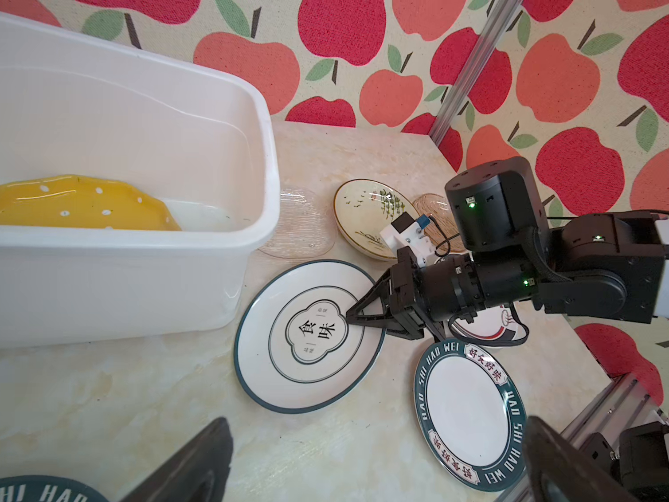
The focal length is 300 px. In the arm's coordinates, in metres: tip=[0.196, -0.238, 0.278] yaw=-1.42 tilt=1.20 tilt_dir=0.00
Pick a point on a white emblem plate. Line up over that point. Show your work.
White emblem plate: at (310, 336)
Going straight down, the gripper lands at: (271, 499)
Offset right in the image ≈ 0.013 m
Offset up in the image ≈ 0.156 m
Image right, in the arm's axes = (cos(yaw), sin(yaw)) = (cos(-1.42), sin(-1.42)) = (0.150, -0.989)
Image up, in the arm's axes = (-sin(yaw), cos(yaw)) = (0.989, 0.150)
Move = offset right × image right + offset up × image up = 0.013 × (0.150, -0.989) + 0.156 × (0.989, 0.150) = (0.156, 0.011) m
Goal = tip + move = (0.196, -0.238) + (0.156, 0.011) = (0.352, -0.227) m
Distance to move = √(0.156² + 0.011²) = 0.156 m
Already lined up (within 0.02 m)? 0.156 ≥ 0.02, so no
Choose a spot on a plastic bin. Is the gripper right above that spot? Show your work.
Plastic bin: at (268, 184)
Going straight down, the gripper lands at: (271, 499)
Offset right in the image ≈ -0.066 m
Offset up in the image ≈ 0.196 m
Image right, in the arm's axes = (cos(yaw), sin(yaw)) = (cos(-1.42), sin(-1.42)) = (0.150, -0.989)
Image up, in the arm's axes = (-sin(yaw), cos(yaw)) = (0.989, 0.150)
Move = offset right × image right + offset up × image up = -0.066 × (0.150, -0.989) + 0.196 × (0.989, 0.150) = (0.184, 0.095) m
Goal = tip + move = (0.196, -0.238) + (0.184, 0.095) = (0.380, -0.143) m
Distance to move = √(0.184² + 0.095²) = 0.207 m
Lined up (within 0.02 m)? 0.207 ≥ 0.02, so no
